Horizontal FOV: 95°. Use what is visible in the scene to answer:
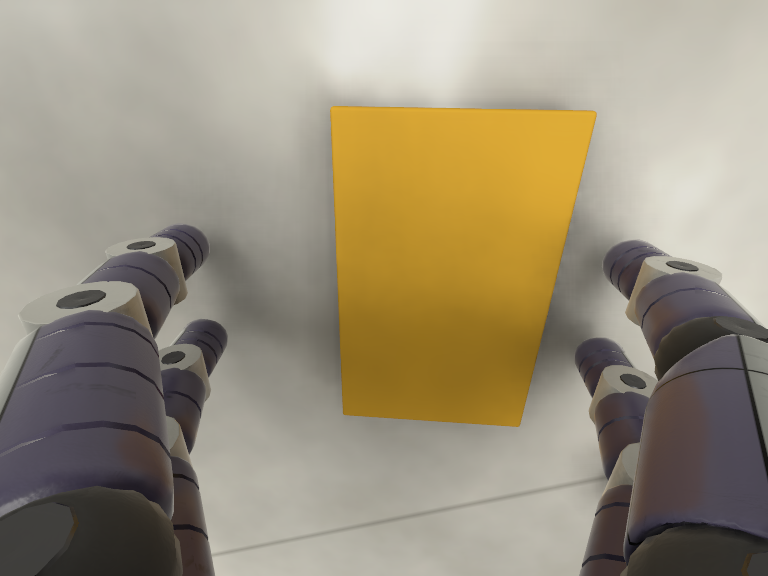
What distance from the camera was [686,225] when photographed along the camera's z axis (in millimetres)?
202

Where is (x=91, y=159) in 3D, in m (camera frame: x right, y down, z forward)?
(-0.174, -0.076, 0.211)

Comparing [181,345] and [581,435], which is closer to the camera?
[181,345]

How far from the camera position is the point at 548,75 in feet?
0.579

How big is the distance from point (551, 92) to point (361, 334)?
6.47 inches

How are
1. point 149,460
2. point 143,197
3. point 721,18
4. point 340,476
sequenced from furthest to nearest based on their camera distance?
1. point 340,476
2. point 143,197
3. point 721,18
4. point 149,460

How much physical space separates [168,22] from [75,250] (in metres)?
0.158

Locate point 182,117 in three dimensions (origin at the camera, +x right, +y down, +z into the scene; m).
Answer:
(-0.112, -0.095, 0.197)

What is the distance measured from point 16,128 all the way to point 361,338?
9.25 inches

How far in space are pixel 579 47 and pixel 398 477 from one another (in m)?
0.325

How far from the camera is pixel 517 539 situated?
13.20 inches

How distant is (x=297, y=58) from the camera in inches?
7.12

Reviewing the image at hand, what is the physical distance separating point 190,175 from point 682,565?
9.75 inches

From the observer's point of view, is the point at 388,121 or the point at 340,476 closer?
the point at 388,121

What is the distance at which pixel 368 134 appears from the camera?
0.545ft

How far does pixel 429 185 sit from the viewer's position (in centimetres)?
17.4

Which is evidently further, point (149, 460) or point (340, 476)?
point (340, 476)

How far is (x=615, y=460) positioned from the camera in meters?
0.138

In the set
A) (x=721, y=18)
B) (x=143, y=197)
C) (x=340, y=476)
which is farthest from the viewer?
(x=340, y=476)

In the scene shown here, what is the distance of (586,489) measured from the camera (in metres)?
0.300

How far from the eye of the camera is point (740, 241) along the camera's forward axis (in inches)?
8.03

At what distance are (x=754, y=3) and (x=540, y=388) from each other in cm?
23.0

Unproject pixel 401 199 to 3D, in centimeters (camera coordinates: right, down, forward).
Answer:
(0.9, -4.4, 17.8)
